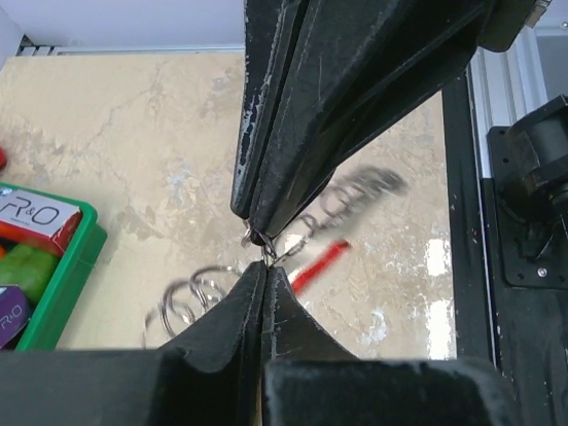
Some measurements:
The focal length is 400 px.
1. Estimate the camera's range to point (265, 163). Measure in mm.
98 millimeters
2. Please tell me the depth of point (308, 136) as seen from the camera. Measure in mm.
86 millimeters
3. Need to know the nearer one: point (546, 242) or point (311, 63).
point (311, 63)
4. How far apart are point (265, 163) and point (3, 291) in real space, point to point? Measure in mm.
416 millimeters
5. Tell me how far into the scene point (3, 291) sits, measured from the camera. Measure in mm.
399 millimeters
6. Does point (64, 327) sit beyond the 810 millimeters mark from the camera?
no
7. How far away from the viewer does point (484, 213) sit? Measure in mm.
462 millimeters
